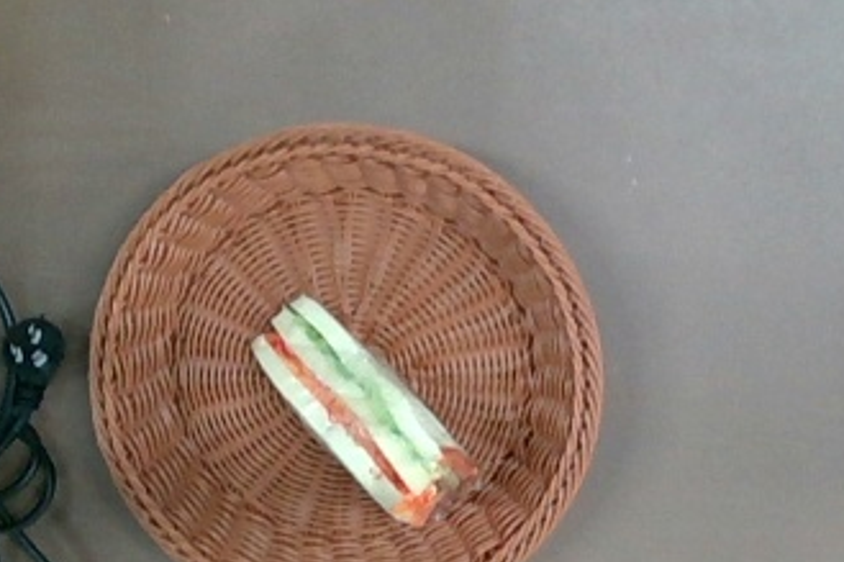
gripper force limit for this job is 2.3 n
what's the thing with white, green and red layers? a sandwich
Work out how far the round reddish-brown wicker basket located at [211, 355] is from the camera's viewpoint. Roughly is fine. From where the picture was taken, the round reddish-brown wicker basket located at [211, 355] is about 61 cm away.
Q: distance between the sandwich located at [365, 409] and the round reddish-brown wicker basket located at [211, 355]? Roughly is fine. As the crow flies, the sandwich located at [365, 409] to the round reddish-brown wicker basket located at [211, 355] is 13 cm.
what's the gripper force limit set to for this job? the gripper force limit is 2.3 n.
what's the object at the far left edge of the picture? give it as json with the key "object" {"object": "black power plug and cord"}
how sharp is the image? it's a bit soft and blurry, without much fine detail.
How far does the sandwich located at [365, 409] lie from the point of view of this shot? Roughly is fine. Looking through the camera, the sandwich located at [365, 409] is about 53 cm away.
